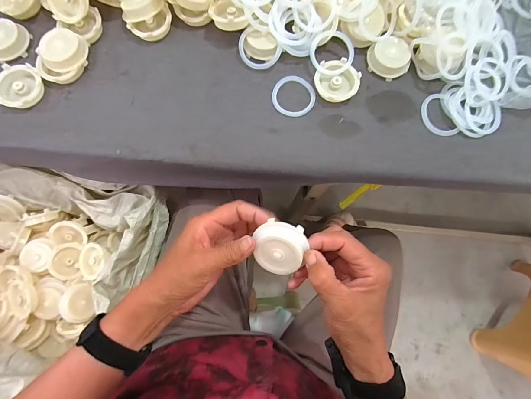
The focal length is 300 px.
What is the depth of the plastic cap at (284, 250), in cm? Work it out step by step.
Opposite edges: (254, 248), (309, 248)
Real span ≈ 5.4 cm
Span in pixels = 309 − 254 = 55 px
Depth = focal length × real span ÷ span in pixels = 300 × 5.4 ÷ 55 = 29.5 cm
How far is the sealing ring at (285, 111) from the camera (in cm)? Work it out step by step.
Opposite edges: (271, 97), (316, 97)
Real span ≈ 6.0 cm
Span in pixels = 316 − 271 = 45 px
Depth = focal length × real span ÷ span in pixels = 300 × 6.0 ÷ 45 = 40.0 cm
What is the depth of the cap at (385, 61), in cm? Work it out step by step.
Opposite edges: (389, 36), (389, 81)
Real span ≈ 6.1 cm
Span in pixels = 81 − 36 = 45 px
Depth = focal length × real span ÷ span in pixels = 300 × 6.1 ÷ 45 = 40.7 cm
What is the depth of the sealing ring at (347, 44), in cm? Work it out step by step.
Opposite edges: (330, 29), (330, 76)
Real span ≈ 6.1 cm
Span in pixels = 76 − 29 = 47 px
Depth = focal length × real span ÷ span in pixels = 300 × 6.1 ÷ 47 = 38.9 cm
